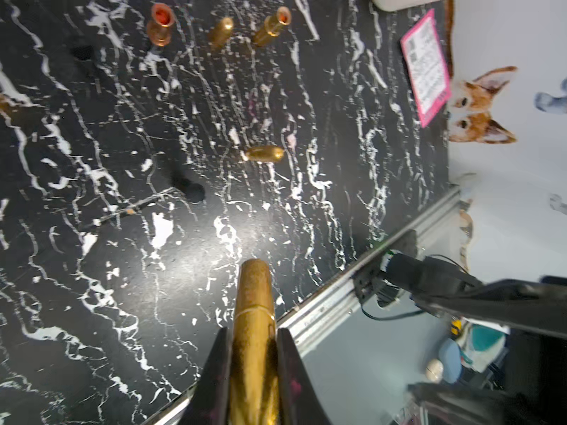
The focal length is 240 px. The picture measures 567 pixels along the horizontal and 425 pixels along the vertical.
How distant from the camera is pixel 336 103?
38.9cm

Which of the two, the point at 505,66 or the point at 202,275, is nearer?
the point at 202,275

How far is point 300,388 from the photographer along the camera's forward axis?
2.64 inches

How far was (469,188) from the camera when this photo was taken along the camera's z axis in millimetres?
645

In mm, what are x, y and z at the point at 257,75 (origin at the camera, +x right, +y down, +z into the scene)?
(-35, -169, 307)

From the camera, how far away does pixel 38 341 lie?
226 mm

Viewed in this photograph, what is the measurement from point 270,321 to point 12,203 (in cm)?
26.8

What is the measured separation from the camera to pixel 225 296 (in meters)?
0.341

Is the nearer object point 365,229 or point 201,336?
point 201,336

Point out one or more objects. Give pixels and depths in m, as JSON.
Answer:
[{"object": "gold lipstick", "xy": [253, 291], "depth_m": 0.121}]

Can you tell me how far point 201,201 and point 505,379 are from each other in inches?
11.53

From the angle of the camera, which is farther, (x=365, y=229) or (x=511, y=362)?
(x=365, y=229)

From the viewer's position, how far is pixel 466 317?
0.167m

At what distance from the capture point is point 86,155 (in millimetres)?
221

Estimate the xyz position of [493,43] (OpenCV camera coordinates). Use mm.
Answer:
(407, -310, 504)

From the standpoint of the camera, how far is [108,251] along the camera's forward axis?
0.813ft

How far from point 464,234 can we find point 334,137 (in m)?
0.528

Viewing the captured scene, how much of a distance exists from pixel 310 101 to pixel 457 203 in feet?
1.689
